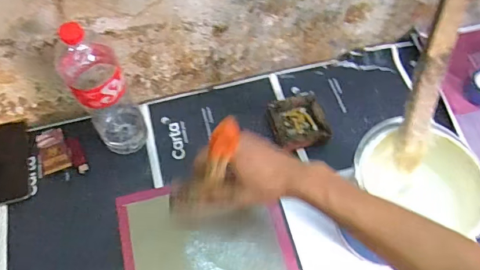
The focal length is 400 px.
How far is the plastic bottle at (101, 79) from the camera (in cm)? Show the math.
Endpoints: (61, 24), (141, 147)
True size: about 25.1 cm
Apparent size = sqrt((141 - 61)^2 + (147 - 24)^2) = 147 px
Depth = focal length * true size / apparent size = 400 * 25.1 / 147 = 68.3 cm
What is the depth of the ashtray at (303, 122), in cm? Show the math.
Endpoints: (270, 128), (324, 115)
True size: about 11.3 cm
Apparent size = sqrt((324 - 270)^2 + (128 - 115)^2) = 56 px
Depth = focal length * true size / apparent size = 400 * 11.3 / 56 = 80.7 cm
